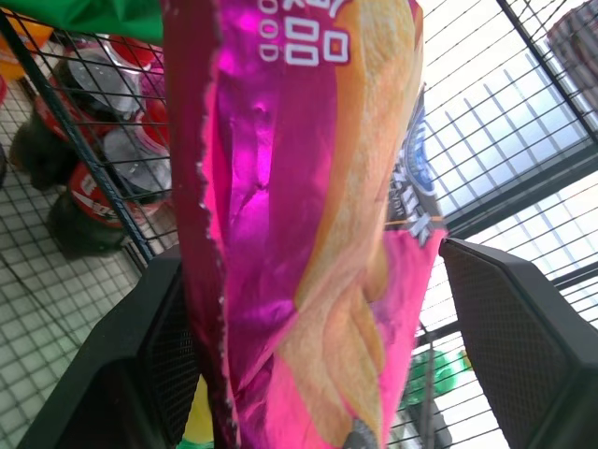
Give the depth of pixel (329, 349) relative to the camera. I need it in mm. Return JSON.
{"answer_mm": 82}
How far is pixel (368, 406) away from pixel (61, 296) in mm? Return JSON.
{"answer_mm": 305}
How far off is pixel (61, 296) from whoever took this picture in mm? Return JSON.
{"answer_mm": 306}
Where along the depth axis is pixel (22, 412), counting from the camera in mm? Return JSON.
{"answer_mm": 240}
Tell me the distance between the camera and pixel (548, 364). I need it in mm. Return JSON.
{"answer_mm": 61}
camera to pixel (368, 406) distance pls
I need it in mm. Return JSON.
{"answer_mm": 91}
